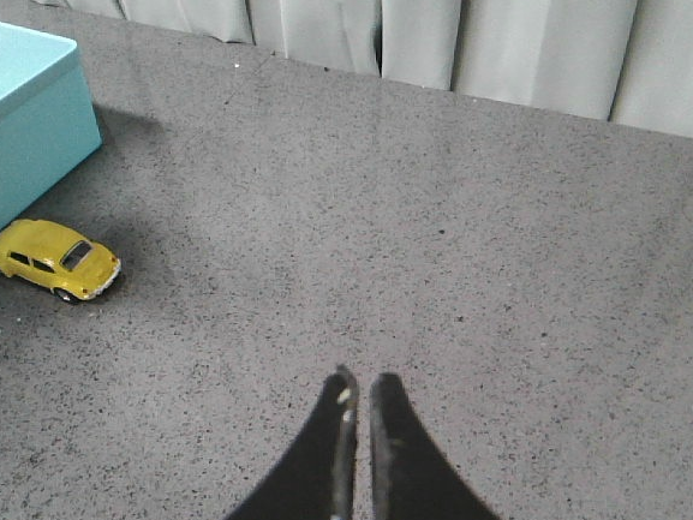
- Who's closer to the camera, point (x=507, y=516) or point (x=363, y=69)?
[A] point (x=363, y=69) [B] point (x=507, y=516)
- B
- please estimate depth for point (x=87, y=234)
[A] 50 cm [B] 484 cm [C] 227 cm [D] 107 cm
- A
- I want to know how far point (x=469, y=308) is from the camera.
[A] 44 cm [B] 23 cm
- A
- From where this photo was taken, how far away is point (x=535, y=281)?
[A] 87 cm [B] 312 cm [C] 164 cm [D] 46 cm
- D
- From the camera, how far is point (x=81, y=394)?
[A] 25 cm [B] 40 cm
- B
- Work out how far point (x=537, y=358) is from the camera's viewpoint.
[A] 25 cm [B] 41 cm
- B
